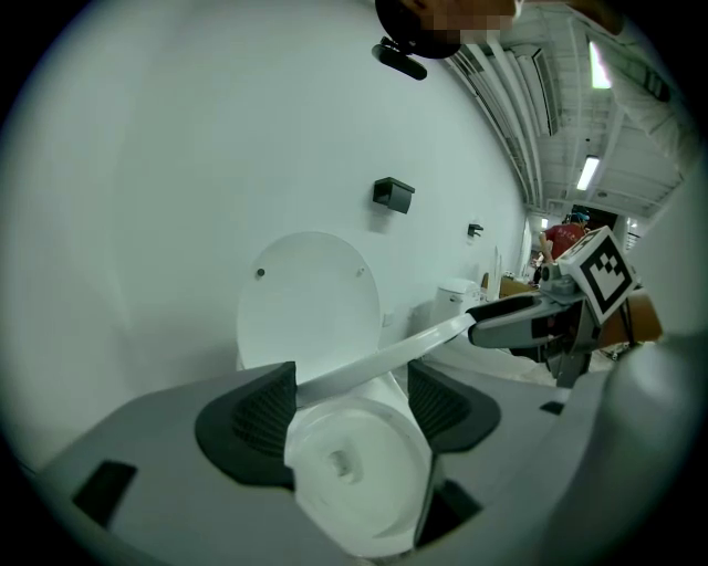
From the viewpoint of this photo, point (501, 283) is 64.9 in away.
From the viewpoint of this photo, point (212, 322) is 20.9 in away.
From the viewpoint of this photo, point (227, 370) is 23.5 in away.
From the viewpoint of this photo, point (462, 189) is 43.8 in away.
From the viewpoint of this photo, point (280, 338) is 13.8 in away.
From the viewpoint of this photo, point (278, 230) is 22.6 in away.
